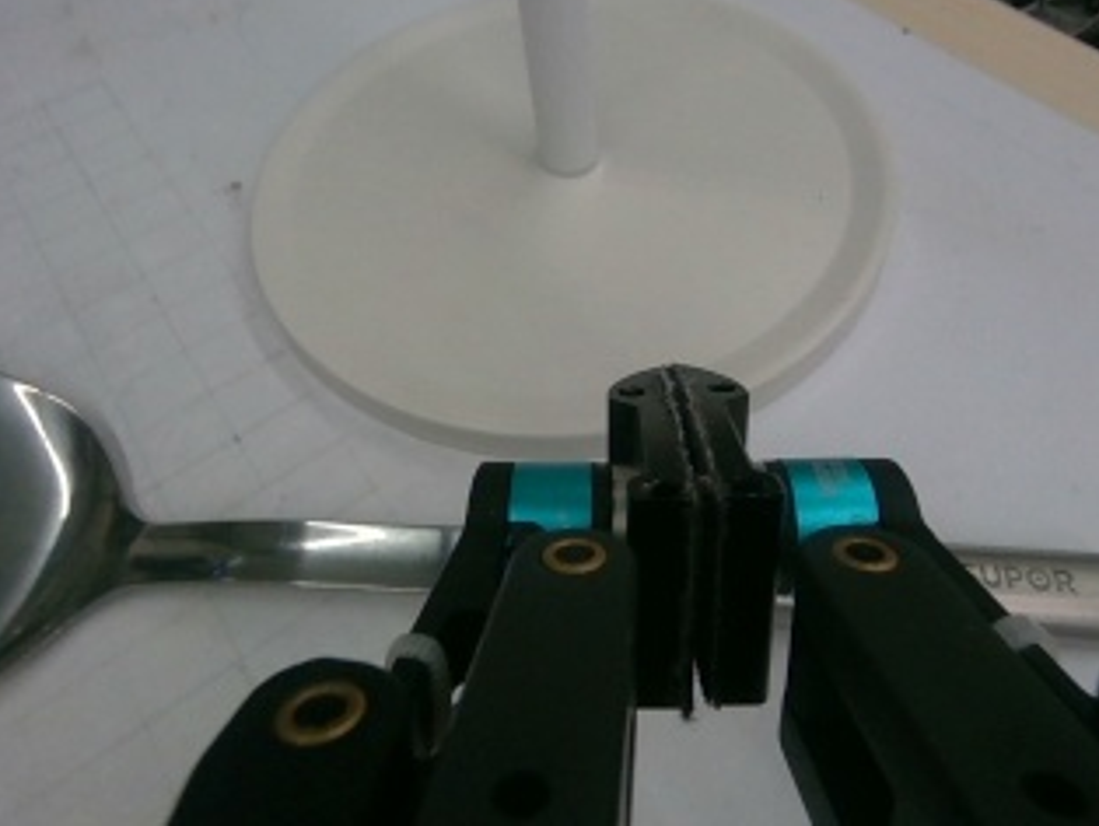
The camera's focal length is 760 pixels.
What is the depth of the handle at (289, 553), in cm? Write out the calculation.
Physical size ≈ 1.5 cm
Opposite edges: (289, 583), (291, 523)
Apparent size = √((291 - 289)² + (583 - 523)²) = 60 px
Depth = focal length × physical size / apparent size = 760 × 1.5 / 60 = 19.0 cm
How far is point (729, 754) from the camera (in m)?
0.17
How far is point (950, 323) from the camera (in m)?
0.22
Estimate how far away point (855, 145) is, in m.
0.25
